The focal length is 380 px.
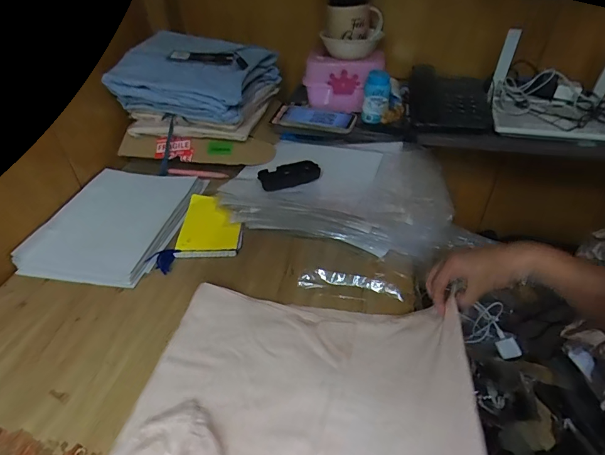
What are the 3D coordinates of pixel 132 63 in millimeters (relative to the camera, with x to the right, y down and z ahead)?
(-320, -309, 709)

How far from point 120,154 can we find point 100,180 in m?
0.066

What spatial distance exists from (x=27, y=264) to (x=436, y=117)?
764 millimetres

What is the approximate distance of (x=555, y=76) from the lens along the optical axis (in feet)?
2.494

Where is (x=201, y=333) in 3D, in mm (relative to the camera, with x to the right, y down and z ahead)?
(-131, 137, 489)

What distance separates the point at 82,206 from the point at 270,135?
15.40 inches

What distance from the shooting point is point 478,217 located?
1.075 meters

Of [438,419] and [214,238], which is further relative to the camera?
[214,238]

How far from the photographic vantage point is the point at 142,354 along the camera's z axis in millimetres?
481

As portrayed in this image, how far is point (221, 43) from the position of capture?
0.759 metres

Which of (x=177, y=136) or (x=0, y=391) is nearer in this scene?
(x=0, y=391)

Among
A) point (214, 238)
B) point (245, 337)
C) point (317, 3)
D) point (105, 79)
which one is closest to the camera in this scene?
point (245, 337)

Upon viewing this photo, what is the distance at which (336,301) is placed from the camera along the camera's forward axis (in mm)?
530

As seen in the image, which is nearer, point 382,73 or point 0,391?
point 0,391

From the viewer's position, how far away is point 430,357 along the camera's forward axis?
16.27 inches

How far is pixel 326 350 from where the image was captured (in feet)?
1.519

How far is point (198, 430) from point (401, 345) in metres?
0.244

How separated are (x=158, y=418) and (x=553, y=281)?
42.7cm

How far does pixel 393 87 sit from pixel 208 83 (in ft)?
1.363

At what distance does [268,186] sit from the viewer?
2.185 feet

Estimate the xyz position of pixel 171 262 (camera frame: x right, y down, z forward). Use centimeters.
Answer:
(-20.4, 5.4, 58.9)

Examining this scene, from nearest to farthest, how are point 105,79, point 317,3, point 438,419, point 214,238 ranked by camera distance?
1. point 438,419
2. point 214,238
3. point 105,79
4. point 317,3

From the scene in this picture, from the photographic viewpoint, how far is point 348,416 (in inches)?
15.95
